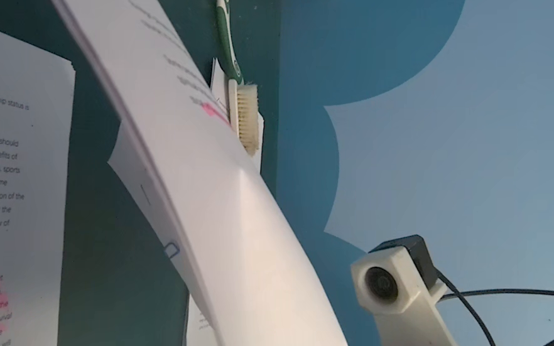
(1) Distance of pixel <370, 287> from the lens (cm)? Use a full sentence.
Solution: Looking through the camera, pixel <370, 287> is about 26.0 centimeters away.
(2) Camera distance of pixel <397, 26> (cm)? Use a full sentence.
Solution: Pixel <397, 26> is at a depth of 71.8 centimeters.
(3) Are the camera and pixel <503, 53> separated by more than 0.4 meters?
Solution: yes
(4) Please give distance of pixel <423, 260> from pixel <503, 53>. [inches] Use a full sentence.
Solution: Between pixel <423, 260> and pixel <503, 53>, the distance is 21.8 inches.
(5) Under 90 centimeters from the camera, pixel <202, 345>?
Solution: yes
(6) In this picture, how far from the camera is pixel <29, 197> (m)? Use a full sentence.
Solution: Pixel <29, 197> sits 0.219 meters from the camera.
